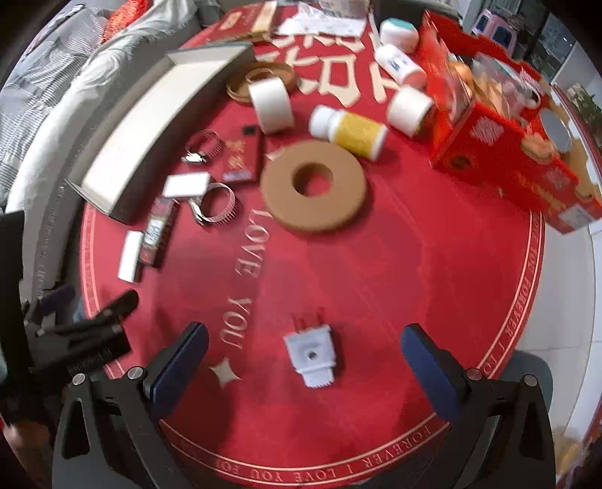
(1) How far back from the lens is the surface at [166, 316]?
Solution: 0.182m.
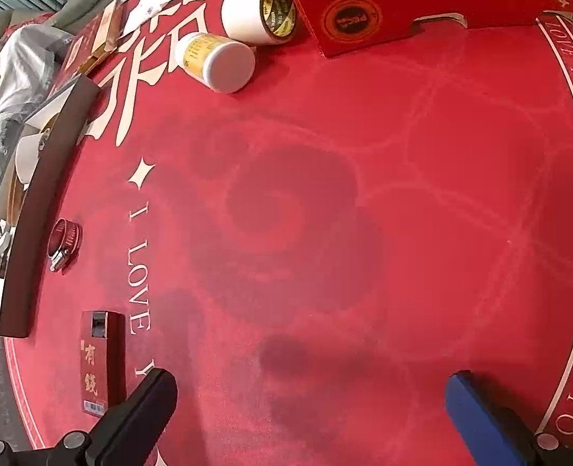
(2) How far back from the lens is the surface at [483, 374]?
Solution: 0.097m.
